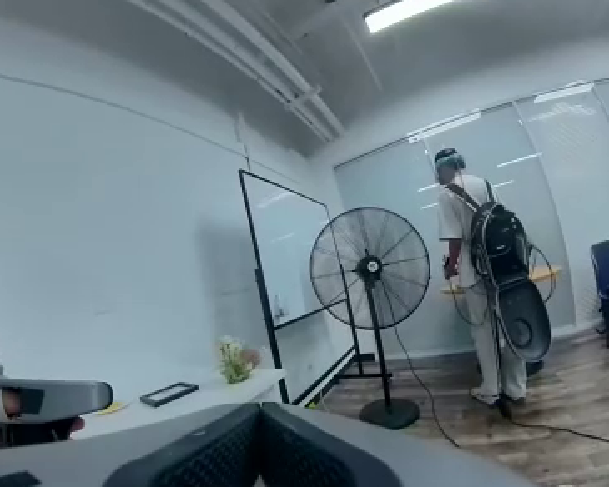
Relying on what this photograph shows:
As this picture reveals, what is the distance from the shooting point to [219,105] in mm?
2077

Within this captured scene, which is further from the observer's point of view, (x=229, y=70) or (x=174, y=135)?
(x=229, y=70)

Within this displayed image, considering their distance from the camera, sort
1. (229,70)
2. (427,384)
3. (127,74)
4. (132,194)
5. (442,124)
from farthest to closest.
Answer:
(442,124)
(229,70)
(427,384)
(127,74)
(132,194)

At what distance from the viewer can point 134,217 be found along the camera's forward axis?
3.481 feet

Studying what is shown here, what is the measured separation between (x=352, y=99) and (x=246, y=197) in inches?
105.62

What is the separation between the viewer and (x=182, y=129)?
154.8 cm

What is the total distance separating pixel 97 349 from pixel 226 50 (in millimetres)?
2113

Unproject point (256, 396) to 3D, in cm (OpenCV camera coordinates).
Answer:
(-12.5, 42.6, 61.8)

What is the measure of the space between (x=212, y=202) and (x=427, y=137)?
8.398ft

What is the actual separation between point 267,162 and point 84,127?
67.03 inches

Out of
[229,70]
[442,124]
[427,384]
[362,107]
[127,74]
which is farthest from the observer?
[362,107]

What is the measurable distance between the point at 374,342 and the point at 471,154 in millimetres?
2403

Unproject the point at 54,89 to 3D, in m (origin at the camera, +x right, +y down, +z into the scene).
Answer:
(-1.177, -0.832, 0.805)

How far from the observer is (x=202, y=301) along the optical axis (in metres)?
1.278

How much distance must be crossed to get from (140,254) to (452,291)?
2237 millimetres

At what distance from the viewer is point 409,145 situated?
9.545 ft

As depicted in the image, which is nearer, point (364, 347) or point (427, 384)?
point (427, 384)

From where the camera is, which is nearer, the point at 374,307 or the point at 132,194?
the point at 132,194

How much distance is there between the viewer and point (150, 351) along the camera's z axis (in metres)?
0.923

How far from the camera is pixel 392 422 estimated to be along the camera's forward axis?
141.3 centimetres

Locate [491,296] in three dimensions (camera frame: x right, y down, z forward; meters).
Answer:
(1.153, 0.285, 1.392)

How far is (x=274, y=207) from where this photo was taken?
1.651 metres

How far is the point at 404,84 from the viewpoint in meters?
2.956
